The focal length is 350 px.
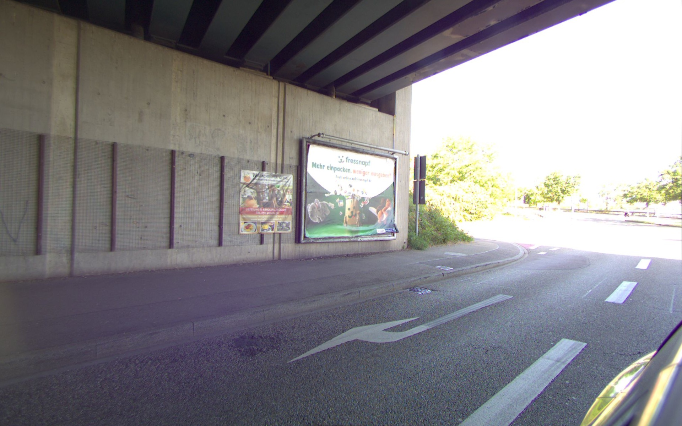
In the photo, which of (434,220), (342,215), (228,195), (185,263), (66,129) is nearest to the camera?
(66,129)

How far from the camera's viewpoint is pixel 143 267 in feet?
23.2

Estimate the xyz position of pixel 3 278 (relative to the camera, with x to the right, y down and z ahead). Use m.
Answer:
(-5.43, 1.10, 5.75)

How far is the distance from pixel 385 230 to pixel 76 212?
7997 mm

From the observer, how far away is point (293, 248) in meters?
9.38

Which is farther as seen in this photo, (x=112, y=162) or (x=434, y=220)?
(x=434, y=220)

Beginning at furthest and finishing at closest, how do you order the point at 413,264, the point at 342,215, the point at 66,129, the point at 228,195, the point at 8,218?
the point at 342,215 > the point at 413,264 > the point at 228,195 > the point at 66,129 > the point at 8,218

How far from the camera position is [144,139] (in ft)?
23.1

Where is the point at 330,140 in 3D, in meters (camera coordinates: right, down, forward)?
(-0.16, -1.88, 10.07)

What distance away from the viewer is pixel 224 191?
8101mm

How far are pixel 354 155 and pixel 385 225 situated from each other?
2.44 meters

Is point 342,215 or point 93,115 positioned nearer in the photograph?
point 93,115

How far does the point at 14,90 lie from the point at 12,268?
283 centimetres

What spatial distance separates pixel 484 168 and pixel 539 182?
48.7 feet

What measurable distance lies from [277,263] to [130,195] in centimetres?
339

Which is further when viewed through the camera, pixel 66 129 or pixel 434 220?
pixel 434 220

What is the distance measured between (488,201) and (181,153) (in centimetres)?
4801

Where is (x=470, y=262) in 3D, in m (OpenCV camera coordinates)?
(3.77, 1.44, 9.89)

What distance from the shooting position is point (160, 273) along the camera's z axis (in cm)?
689

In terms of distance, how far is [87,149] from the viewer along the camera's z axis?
645 cm

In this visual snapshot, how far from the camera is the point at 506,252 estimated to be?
1295 centimetres

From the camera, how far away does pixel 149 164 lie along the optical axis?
23.4 feet

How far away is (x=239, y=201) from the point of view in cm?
838
